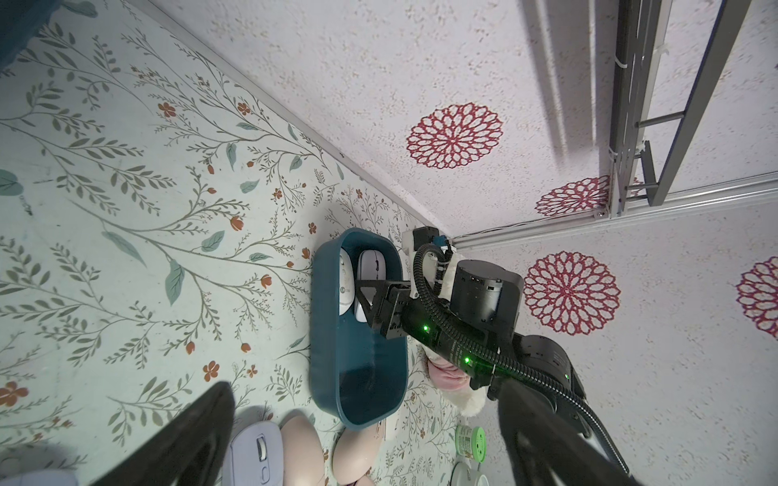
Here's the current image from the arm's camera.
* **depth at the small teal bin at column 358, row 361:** 0.428 m
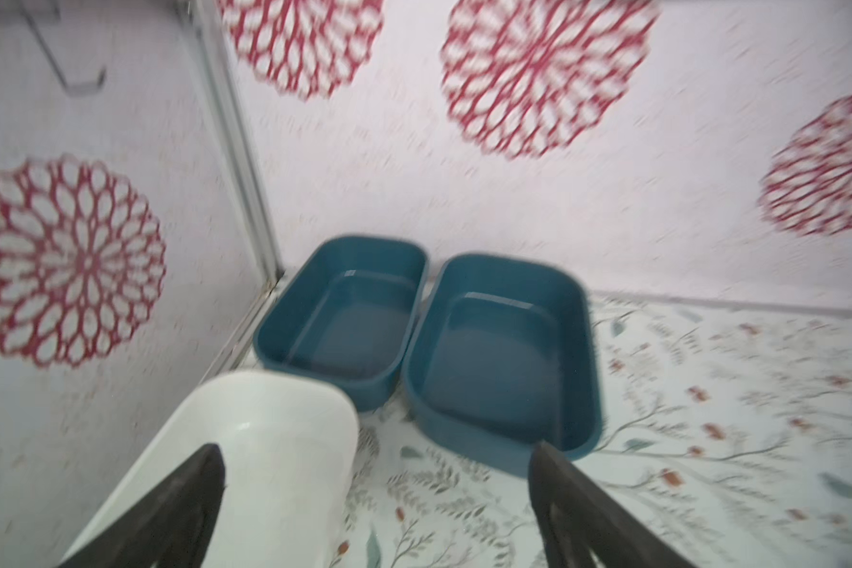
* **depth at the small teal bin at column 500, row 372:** 0.353 m
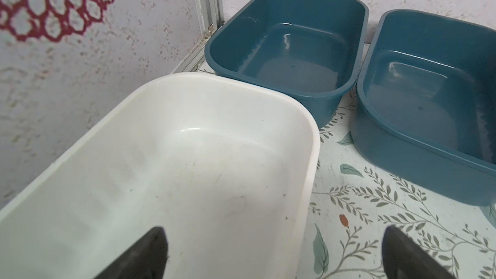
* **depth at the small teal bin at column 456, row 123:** 0.277 m
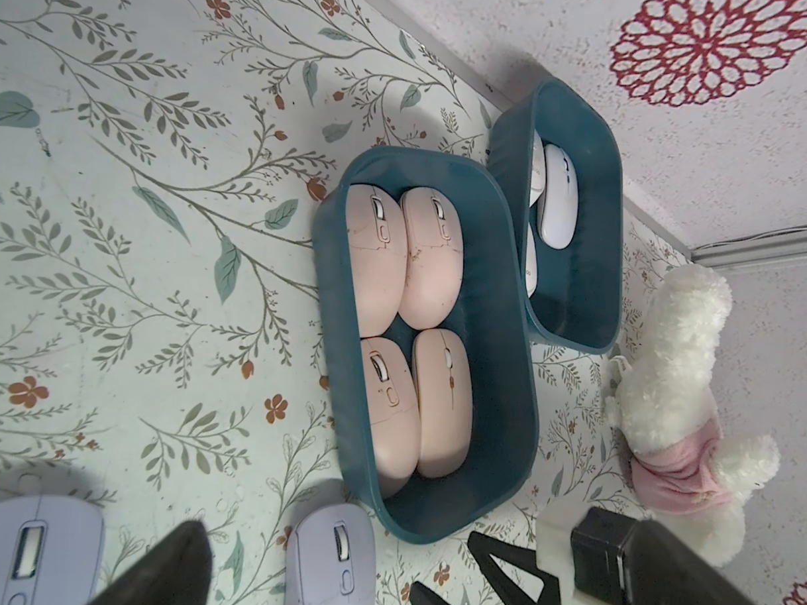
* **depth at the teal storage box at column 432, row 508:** 0.322 m
